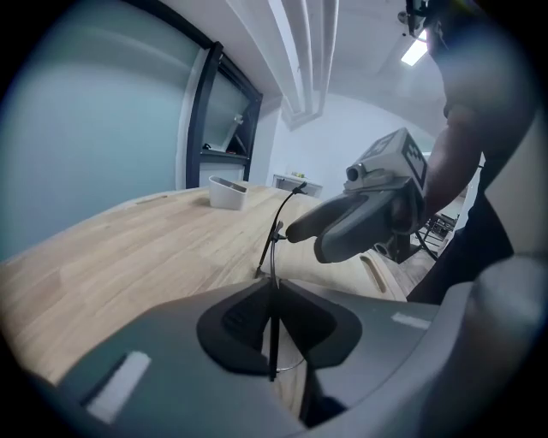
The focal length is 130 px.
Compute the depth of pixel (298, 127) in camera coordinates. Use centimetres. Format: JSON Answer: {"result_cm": 233.8}
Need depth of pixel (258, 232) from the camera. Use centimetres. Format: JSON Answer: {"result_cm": 31.3}
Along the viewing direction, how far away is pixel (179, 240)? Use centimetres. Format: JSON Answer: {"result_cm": 21.8}
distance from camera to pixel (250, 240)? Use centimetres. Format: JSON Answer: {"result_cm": 27.3}
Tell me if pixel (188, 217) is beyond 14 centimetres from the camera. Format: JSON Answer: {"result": true}
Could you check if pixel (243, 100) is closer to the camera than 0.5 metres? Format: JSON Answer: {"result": false}
